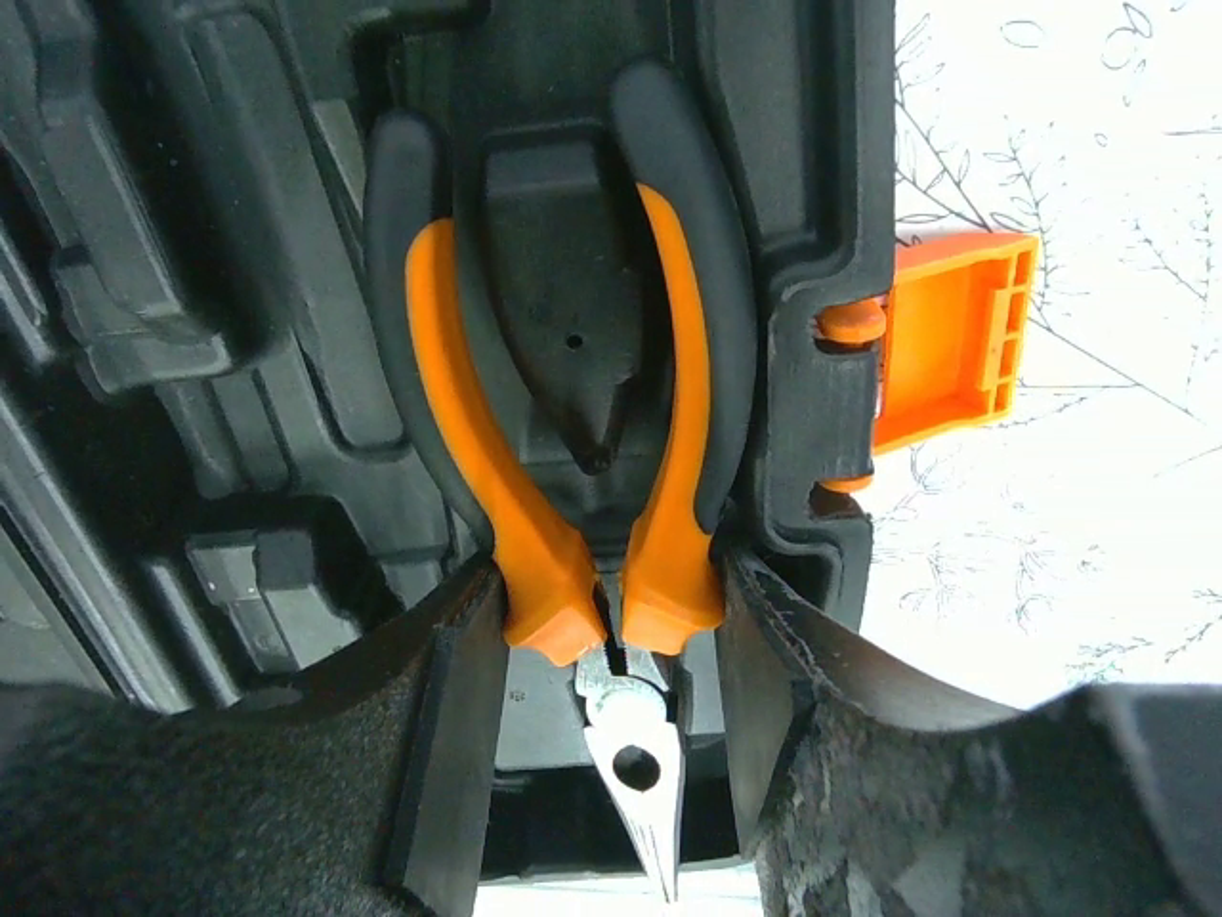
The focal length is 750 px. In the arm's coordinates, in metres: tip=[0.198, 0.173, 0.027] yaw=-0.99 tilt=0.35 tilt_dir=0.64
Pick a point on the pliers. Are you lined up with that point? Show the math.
Pliers: pixel (562, 606)
Where the gripper would land: (614, 560)
Offset right in the picture ≈ -0.008 m
Offset up in the picture ≈ 0.008 m, after correcting for the viewing angle (in raw pixels, the point is below the landing spot)
Picture right, in the arm's axes = (cos(yaw), sin(yaw)) = (cos(-0.99), sin(-0.99)) = (0.549, -0.836)
Picture up, in the arm's axes = (-sin(yaw), cos(yaw)) = (0.836, 0.549)
Move = offset right * picture right + offset up * picture up = -0.008 * (0.549, -0.836) + 0.008 * (0.836, 0.549) = (0.002, 0.011) m
Goal = tip + move = (0.198, 0.173) + (0.002, 0.011) = (0.200, 0.184) m
Distance to move = sqrt(0.002^2 + 0.011^2) = 0.011 m
Lined up (within 0.02 m)? 0.011 < 0.02, so yes
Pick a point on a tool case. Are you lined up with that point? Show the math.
Tool case: pixel (222, 507)
Where the gripper would land: (614, 560)
Offset right in the picture ≈ -0.084 m
Offset up in the picture ≈ 0.005 m
Picture right, in the arm's axes = (cos(yaw), sin(yaw)) = (cos(-0.99), sin(-0.99)) = (0.549, -0.836)
Picture up, in the arm's axes = (-sin(yaw), cos(yaw)) = (0.836, 0.549)
Move = offset right * picture right + offset up * picture up = -0.084 * (0.549, -0.836) + 0.005 * (0.836, 0.549) = (-0.042, 0.073) m
Goal = tip + move = (0.198, 0.173) + (-0.042, 0.073) = (0.156, 0.246) m
Distance to move = sqrt((-0.042)^2 + 0.073^2) = 0.084 m
Lined up (within 0.02 m)? 0.084 >= 0.02, so no
